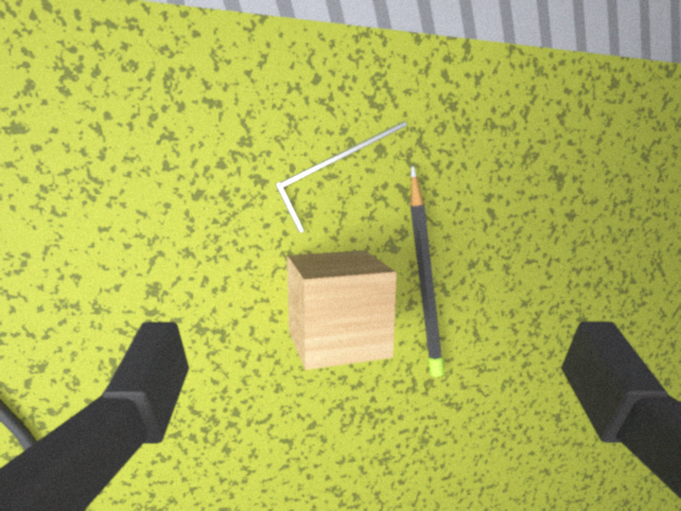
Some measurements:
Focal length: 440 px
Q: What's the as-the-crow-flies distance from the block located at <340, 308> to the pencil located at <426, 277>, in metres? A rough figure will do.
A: 0.07
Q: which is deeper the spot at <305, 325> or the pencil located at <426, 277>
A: pencil located at <426, 277>
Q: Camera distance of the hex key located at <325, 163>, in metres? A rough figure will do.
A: 0.21
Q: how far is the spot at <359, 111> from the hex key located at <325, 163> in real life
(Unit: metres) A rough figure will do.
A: 0.03
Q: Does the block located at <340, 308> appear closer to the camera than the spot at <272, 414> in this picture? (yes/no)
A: yes
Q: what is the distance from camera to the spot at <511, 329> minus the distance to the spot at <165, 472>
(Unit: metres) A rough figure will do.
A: 0.04
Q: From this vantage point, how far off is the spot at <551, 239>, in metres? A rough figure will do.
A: 0.27
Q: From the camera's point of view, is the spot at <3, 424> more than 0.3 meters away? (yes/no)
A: no
